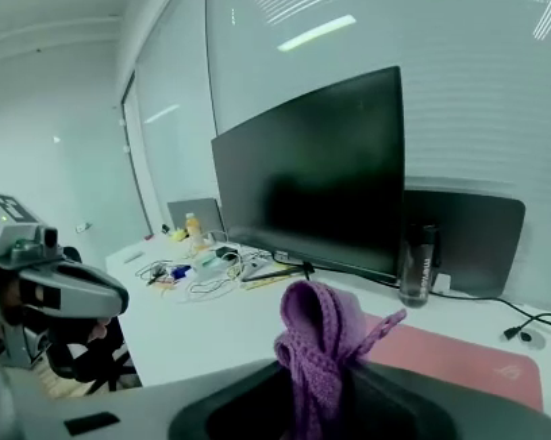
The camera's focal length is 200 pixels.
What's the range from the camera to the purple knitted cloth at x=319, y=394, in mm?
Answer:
62 mm
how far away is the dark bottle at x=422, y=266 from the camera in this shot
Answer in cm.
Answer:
33.9 cm
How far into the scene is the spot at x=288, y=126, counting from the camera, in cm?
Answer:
43.7 cm
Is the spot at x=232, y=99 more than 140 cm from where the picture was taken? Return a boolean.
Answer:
false
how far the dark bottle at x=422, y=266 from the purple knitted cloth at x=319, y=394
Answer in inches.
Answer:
15.5 in
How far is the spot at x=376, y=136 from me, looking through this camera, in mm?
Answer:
300 mm
